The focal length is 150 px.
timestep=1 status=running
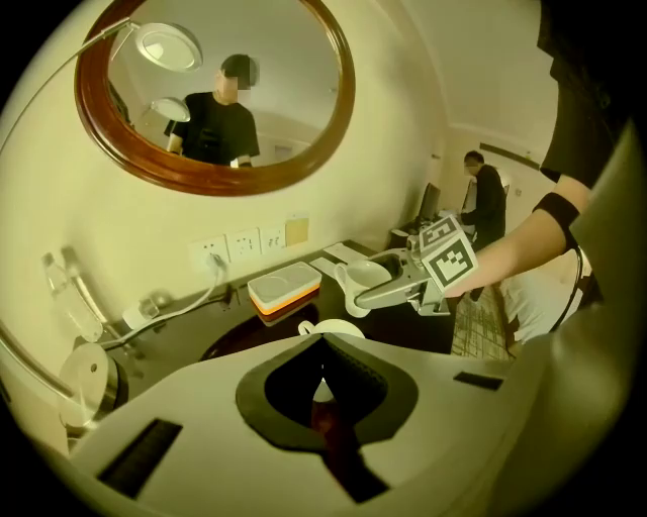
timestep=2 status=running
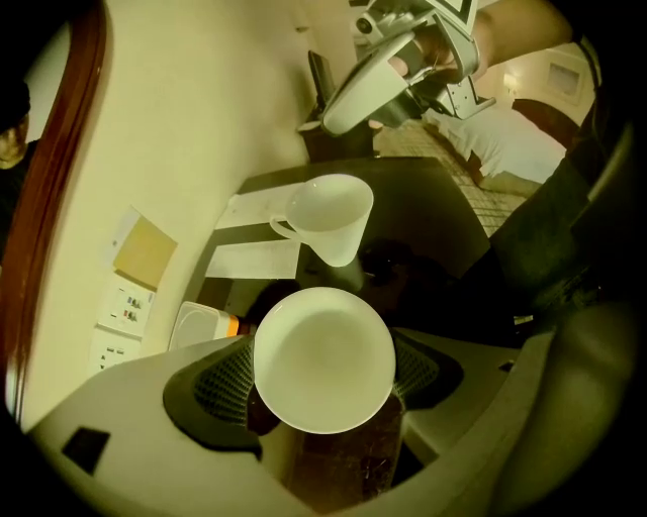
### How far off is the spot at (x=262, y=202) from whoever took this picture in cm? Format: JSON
{"value_cm": 32.1}

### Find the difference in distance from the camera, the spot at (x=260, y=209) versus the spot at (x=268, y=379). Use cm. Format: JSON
{"value_cm": 22.2}

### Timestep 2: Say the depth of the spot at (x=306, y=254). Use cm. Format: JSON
{"value_cm": 22.8}

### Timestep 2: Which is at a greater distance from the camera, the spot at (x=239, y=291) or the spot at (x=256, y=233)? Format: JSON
{"value": "spot at (x=256, y=233)"}

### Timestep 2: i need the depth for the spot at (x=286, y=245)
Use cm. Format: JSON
{"value_cm": 24.4}

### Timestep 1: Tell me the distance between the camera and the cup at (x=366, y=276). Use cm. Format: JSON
{"value_cm": 28.6}

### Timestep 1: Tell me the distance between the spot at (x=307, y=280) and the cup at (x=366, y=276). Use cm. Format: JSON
{"value_cm": 16.9}

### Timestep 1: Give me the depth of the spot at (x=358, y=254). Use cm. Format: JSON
{"value_cm": 64.6}

